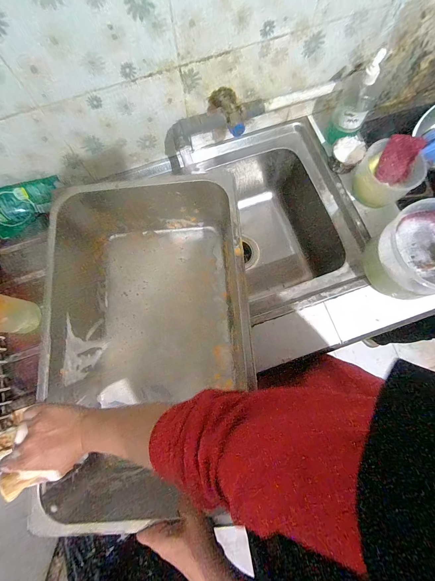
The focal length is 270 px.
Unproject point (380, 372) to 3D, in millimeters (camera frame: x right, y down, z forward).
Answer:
(863, 434, 1411)

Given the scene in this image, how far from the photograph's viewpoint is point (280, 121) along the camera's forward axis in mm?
674

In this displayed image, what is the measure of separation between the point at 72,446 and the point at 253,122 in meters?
0.760

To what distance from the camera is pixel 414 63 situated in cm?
69.1

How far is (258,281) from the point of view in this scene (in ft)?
2.588

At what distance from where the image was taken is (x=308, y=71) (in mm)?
568

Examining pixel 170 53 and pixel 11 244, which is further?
pixel 11 244

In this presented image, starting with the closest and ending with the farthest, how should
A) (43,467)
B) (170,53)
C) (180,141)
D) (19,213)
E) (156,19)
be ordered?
1. (43,467)
2. (156,19)
3. (170,53)
4. (180,141)
5. (19,213)

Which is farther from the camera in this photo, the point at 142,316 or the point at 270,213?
the point at 270,213

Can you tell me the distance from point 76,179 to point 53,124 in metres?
0.144

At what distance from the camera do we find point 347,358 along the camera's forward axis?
142.1cm

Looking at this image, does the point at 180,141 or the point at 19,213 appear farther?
the point at 19,213

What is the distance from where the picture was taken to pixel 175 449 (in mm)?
296

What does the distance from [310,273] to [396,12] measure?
56.8cm

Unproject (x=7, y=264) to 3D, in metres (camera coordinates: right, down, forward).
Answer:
(-0.489, -0.060, 0.620)

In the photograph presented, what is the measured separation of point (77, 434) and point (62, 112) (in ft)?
1.770

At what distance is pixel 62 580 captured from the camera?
2.644ft

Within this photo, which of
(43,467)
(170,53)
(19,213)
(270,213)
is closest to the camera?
(43,467)

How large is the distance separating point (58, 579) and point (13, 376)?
71.6 cm

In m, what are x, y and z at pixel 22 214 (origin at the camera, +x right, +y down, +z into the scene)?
(-0.448, -0.175, 0.611)

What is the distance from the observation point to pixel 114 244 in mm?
607

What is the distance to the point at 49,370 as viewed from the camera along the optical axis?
1.372ft

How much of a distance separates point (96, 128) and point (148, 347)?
1.477ft
